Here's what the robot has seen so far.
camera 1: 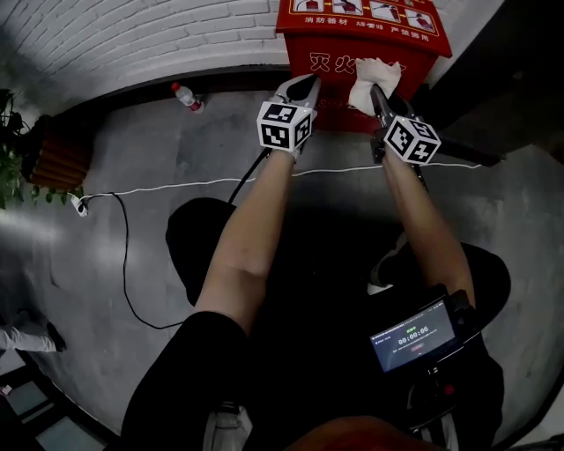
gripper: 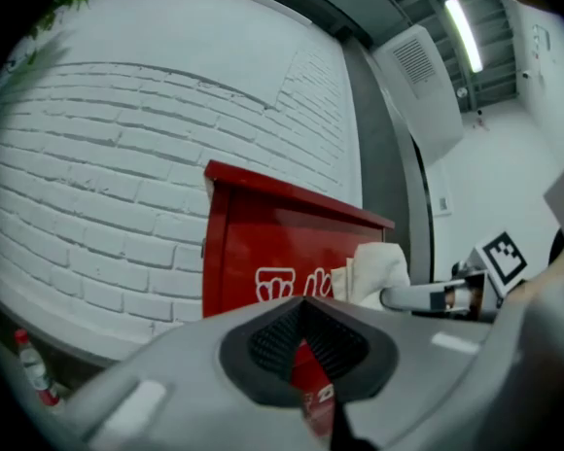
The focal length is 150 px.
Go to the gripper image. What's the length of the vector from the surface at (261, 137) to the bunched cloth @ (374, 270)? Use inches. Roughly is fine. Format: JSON {"result_in": 18}
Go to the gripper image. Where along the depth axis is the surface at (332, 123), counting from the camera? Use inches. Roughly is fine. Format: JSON {"result_in": 24}
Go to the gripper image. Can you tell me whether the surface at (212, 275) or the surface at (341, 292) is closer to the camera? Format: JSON {"result": "surface at (212, 275)"}
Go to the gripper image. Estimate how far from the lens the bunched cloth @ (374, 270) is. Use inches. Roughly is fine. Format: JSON {"result_in": 6}
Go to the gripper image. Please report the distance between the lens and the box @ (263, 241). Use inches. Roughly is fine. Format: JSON {"result_in": 6}
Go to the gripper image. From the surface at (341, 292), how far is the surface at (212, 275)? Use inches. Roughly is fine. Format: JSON {"result_in": 6}
